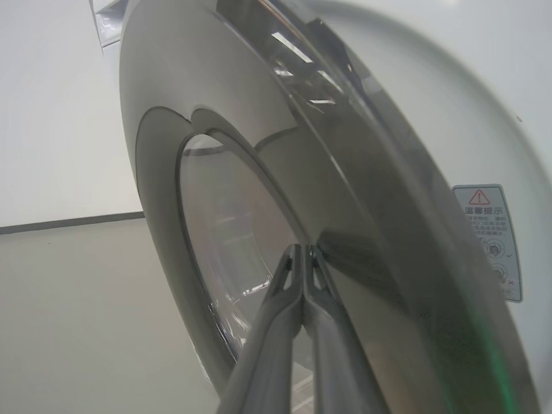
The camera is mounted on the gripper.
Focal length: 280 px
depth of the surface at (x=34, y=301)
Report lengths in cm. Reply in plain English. Seen from the camera, the surface at (x=34, y=301) lies at a depth of 99 centimeters.
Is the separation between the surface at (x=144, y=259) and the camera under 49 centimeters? no
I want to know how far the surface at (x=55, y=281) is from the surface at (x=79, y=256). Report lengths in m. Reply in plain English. The direct distance between the surface at (x=55, y=281) and the surface at (x=79, y=256) works out to 0.19 meters.
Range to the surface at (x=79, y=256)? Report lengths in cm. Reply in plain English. Measured from the camera, the surface at (x=79, y=256) is 126 centimeters away.
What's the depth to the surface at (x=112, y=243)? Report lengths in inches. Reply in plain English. The distance between the lens and the surface at (x=112, y=243) is 54 inches.
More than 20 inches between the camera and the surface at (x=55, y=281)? yes
